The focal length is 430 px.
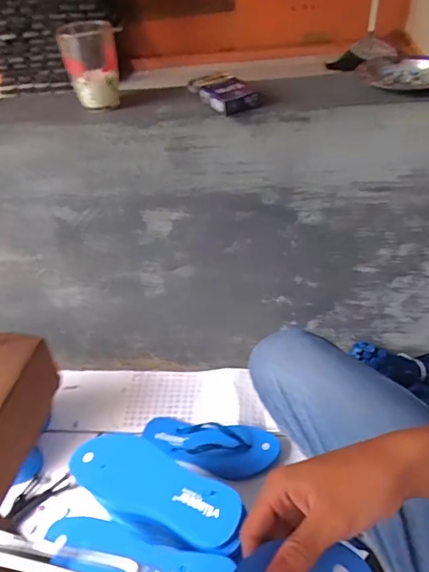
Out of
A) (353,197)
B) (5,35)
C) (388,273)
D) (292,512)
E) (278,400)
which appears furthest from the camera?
(5,35)

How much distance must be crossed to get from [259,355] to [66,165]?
1.219 feet

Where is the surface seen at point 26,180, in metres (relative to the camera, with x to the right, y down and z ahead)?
(-0.269, -0.150, 0.621)

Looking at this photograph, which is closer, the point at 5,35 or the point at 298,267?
the point at 298,267

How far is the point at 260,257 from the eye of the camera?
2.219 ft

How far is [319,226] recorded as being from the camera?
0.62 meters

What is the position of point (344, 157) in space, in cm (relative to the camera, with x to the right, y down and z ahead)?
(16.5, -16.4, 55.4)

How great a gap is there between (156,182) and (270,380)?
309 millimetres

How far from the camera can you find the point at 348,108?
51.3cm

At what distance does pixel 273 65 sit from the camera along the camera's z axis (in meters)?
1.80

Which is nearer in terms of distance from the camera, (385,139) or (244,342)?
(385,139)

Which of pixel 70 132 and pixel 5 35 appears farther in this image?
pixel 5 35

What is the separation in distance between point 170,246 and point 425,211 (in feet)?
1.20

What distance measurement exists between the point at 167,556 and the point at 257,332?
15.36 inches

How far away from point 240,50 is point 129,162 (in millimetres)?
1745

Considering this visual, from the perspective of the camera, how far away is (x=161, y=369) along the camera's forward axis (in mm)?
890

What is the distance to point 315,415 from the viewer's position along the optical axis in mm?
500

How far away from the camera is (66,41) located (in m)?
0.52

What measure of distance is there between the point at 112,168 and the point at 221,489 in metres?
0.45

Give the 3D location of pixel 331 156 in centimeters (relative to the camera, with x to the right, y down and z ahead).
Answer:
(14.9, -16.5, 55.5)

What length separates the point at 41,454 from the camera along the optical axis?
0.79 meters

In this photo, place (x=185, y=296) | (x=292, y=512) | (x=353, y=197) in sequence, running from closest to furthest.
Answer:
(x=292, y=512), (x=353, y=197), (x=185, y=296)

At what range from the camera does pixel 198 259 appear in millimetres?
690
